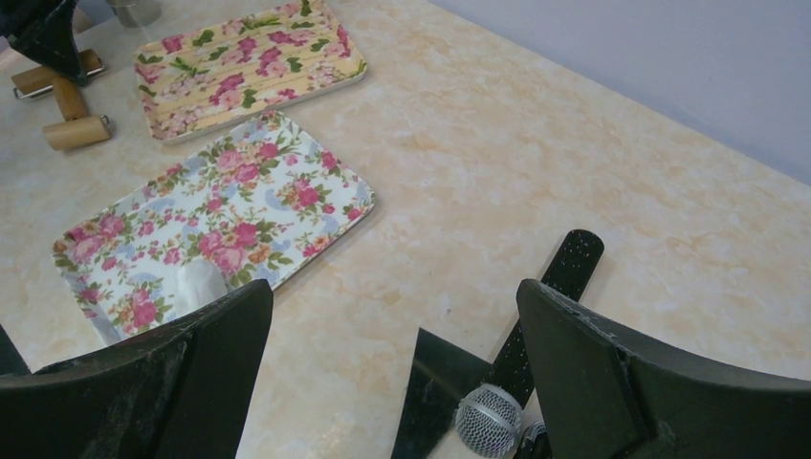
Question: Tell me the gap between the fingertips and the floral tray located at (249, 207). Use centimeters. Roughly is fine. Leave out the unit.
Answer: 37

